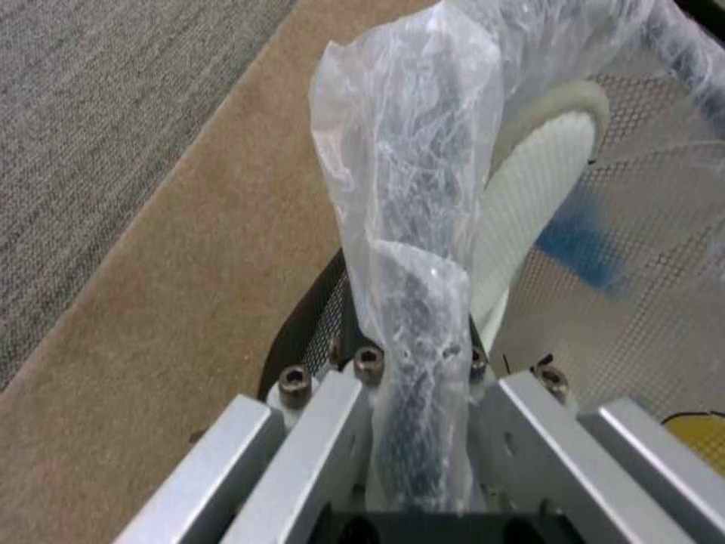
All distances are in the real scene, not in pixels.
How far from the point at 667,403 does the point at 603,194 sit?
92mm

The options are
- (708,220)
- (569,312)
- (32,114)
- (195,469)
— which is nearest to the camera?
(195,469)

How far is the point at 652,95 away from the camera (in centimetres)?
15.2

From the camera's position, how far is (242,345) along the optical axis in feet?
1.25

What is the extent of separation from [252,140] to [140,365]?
24.1cm

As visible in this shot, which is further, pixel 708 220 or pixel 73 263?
pixel 73 263

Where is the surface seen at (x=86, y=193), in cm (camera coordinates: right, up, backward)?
(-29.9, 6.8, -39.2)

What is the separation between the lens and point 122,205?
39.9 cm

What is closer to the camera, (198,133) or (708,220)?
(708,220)

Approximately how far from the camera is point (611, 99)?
0.505 feet

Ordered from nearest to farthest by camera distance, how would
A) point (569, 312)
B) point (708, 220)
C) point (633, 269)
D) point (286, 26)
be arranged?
1. point (708, 220)
2. point (633, 269)
3. point (569, 312)
4. point (286, 26)

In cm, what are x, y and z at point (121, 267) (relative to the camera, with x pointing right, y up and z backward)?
(-24.6, 0.7, -37.1)

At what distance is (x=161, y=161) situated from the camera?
0.43 metres

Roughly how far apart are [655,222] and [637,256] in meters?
0.02

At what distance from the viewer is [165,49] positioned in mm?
487

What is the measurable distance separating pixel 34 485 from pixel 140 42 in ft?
1.32

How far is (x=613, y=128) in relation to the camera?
0.17 meters

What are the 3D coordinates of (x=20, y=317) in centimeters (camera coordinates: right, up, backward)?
(-31.5, -2.8, -33.4)

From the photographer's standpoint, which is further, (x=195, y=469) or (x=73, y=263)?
(x=73, y=263)

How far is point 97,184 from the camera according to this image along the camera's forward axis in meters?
0.40

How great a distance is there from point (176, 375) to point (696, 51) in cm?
39.9

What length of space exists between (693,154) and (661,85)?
0.03 metres

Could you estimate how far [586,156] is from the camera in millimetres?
163
